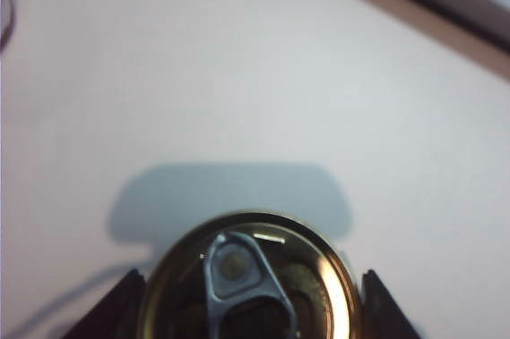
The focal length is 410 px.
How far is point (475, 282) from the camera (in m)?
0.143
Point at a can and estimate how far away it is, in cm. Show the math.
Position in the image: (296, 296)
Opposite edges: (151, 278), (350, 278)
Size in pixels = 350 − 151 = 199 px
Real size ≈ 4.7 cm
Depth = focal length × real size / size in pixels = 410 × 4.7 / 199 = 9.7 cm
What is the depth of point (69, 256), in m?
0.139
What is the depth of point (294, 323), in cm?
9.1
